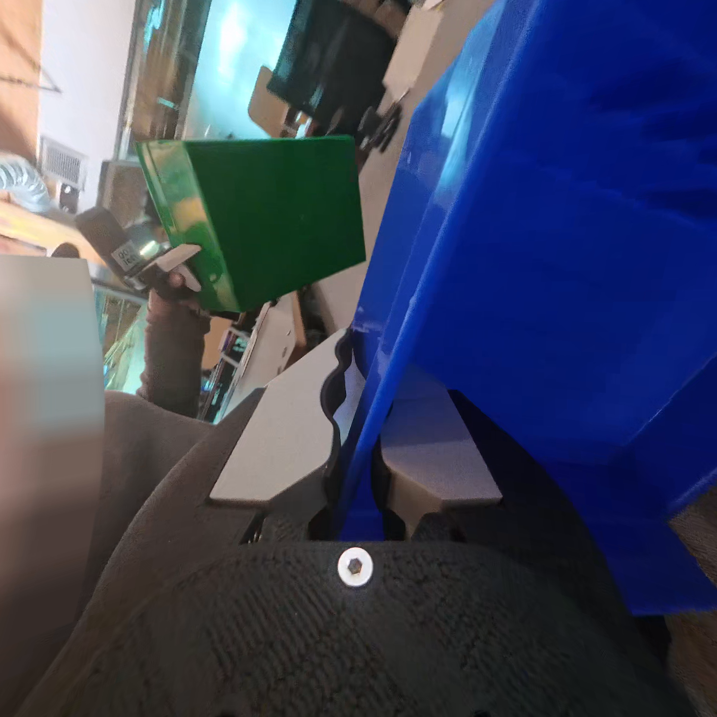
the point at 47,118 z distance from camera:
317cm
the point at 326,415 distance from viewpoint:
9cm
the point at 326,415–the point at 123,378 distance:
609cm
